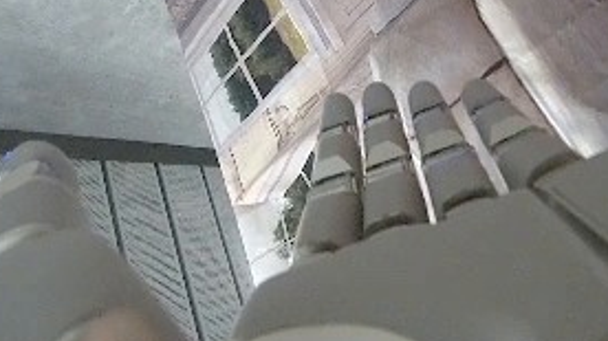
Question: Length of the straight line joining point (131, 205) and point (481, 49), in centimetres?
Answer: Approximately 137.6 cm

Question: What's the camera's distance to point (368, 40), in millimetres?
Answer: Approximately 685 mm

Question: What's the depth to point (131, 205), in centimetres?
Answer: Approximately 164.8 cm

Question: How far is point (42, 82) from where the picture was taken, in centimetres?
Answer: Approximately 137.3 cm

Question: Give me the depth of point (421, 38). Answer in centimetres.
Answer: Approximately 55.7 cm

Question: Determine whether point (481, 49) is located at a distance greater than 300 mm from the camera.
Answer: Yes

